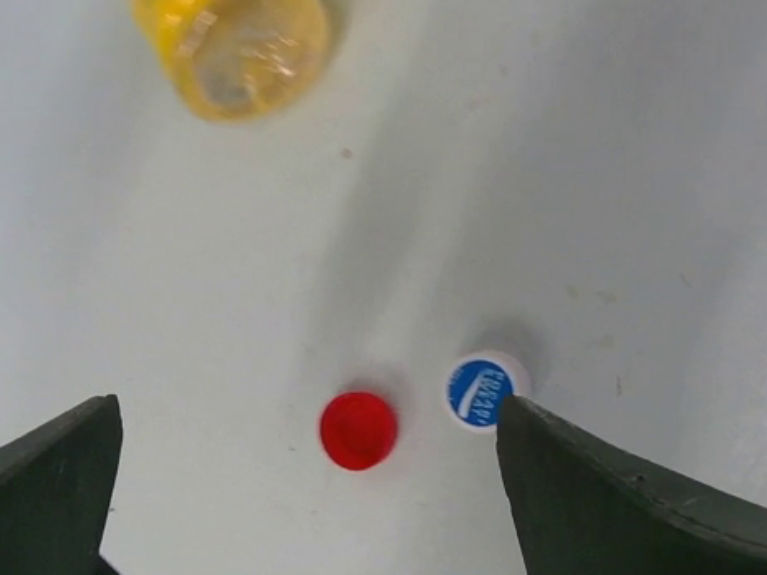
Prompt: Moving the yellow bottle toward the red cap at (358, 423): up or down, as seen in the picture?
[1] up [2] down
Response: [2] down

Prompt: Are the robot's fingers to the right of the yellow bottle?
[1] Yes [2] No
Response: [1] Yes

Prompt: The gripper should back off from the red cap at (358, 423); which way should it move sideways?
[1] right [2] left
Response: [2] left

